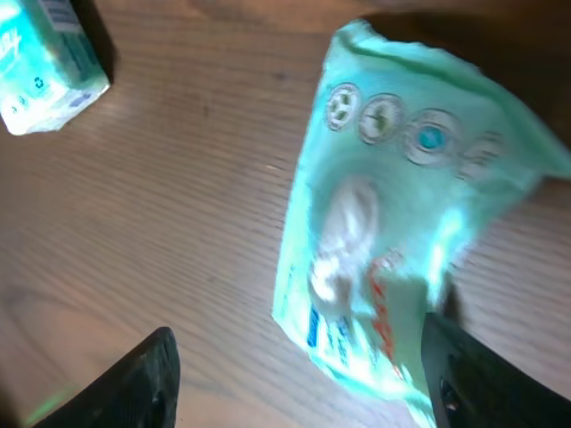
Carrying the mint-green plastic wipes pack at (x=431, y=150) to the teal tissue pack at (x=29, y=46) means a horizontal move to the left in the frame.
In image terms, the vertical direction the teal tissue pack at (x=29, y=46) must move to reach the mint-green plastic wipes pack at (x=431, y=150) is down.
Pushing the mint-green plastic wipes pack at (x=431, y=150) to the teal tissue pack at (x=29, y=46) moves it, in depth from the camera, farther
